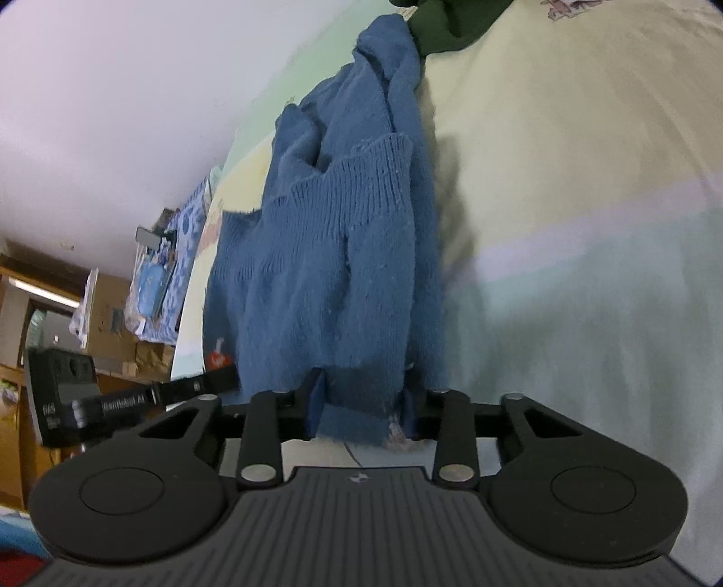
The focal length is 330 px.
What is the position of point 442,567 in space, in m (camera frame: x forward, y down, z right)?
(0.034, 0.038, 0.011)

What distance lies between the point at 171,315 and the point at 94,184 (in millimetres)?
767

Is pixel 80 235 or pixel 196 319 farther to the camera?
pixel 80 235

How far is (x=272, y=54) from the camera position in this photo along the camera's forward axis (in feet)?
1.73

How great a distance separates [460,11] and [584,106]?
17.0cm

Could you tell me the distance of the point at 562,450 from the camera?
0.183ft

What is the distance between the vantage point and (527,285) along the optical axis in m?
0.14

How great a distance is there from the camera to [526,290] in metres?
0.14

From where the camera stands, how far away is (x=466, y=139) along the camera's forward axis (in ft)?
0.61

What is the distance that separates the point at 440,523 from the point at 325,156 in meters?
0.27

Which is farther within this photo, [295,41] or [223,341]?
[295,41]

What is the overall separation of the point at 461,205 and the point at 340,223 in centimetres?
6.9

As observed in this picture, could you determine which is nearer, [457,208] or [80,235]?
[457,208]

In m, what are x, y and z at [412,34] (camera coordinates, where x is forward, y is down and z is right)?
(0.248, -0.247, 0.050)

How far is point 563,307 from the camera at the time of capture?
0.12 m

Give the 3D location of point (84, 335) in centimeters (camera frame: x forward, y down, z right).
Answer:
(111.1, 18.6, -121.7)

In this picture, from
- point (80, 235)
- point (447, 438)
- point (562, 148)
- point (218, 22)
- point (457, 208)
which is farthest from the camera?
point (80, 235)

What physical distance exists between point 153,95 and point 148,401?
0.77 metres

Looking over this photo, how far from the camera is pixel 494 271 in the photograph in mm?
152

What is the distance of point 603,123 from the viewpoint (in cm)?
12.1

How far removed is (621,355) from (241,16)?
70.4cm

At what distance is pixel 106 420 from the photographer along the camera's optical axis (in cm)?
16.5

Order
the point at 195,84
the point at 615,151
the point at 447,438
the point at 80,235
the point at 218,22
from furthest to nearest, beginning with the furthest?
the point at 80,235 > the point at 195,84 > the point at 218,22 > the point at 615,151 > the point at 447,438
